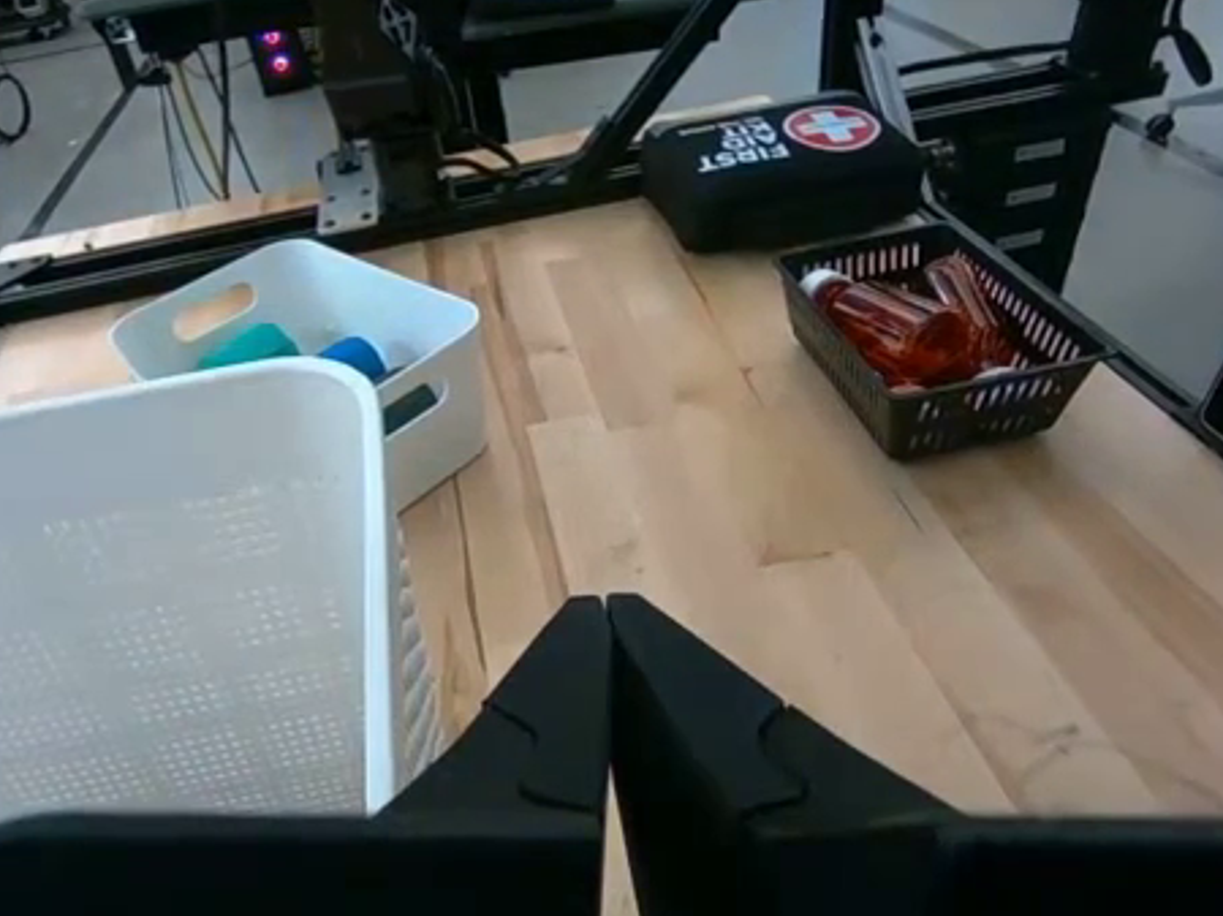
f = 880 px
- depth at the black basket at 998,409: 42.7 cm.
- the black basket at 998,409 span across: 16.5 cm.
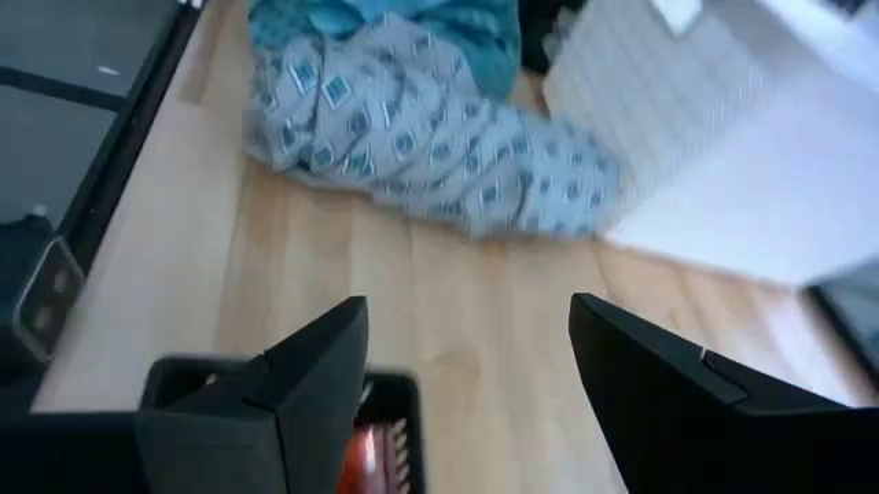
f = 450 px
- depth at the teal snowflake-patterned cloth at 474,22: 42.0 cm.
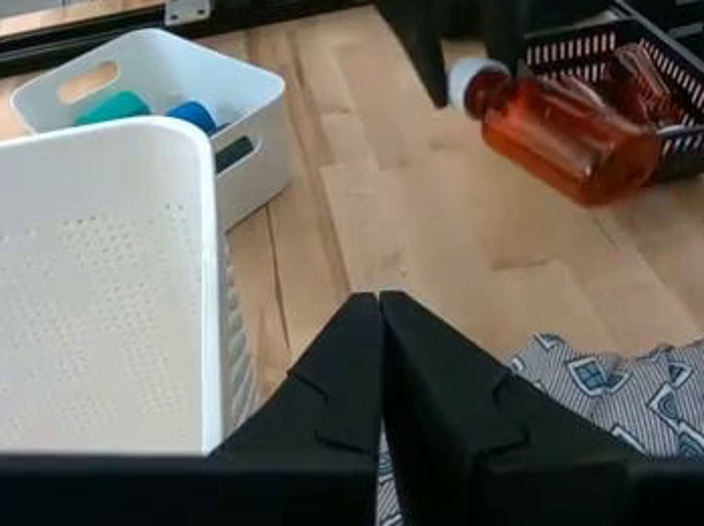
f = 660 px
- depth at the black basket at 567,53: 53.0 cm.
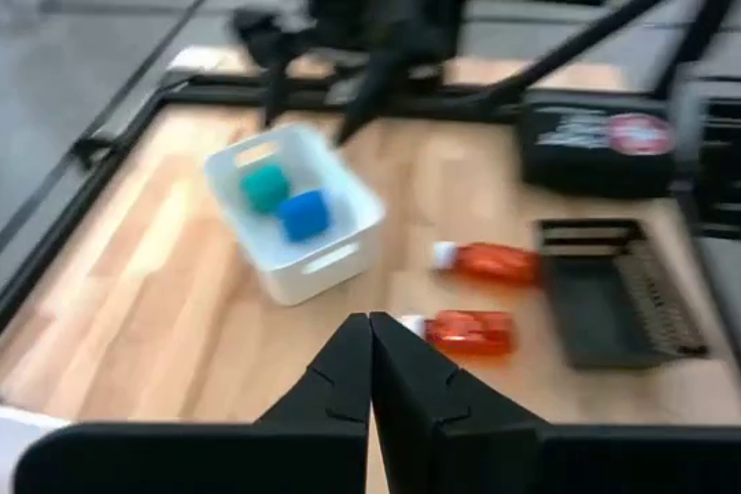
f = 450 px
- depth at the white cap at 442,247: 52.3 cm.
